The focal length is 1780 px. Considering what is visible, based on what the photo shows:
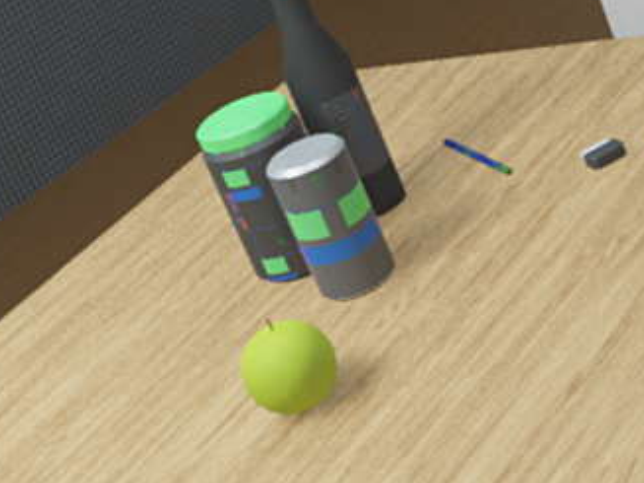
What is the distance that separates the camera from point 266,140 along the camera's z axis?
4.758 ft

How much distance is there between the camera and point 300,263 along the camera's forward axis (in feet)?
4.881

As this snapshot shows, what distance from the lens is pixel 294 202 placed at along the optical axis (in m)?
1.392

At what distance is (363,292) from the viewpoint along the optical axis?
141.9 cm

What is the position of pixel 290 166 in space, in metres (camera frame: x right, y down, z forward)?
(-0.025, -0.058, 1.388)

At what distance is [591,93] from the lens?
161.1 centimetres

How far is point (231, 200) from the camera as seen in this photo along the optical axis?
4.849 ft

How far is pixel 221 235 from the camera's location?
1657mm

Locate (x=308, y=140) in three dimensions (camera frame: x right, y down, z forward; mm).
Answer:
(-11, -80, 1423)

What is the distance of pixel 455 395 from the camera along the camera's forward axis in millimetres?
1231

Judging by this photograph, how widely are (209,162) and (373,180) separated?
0.506ft
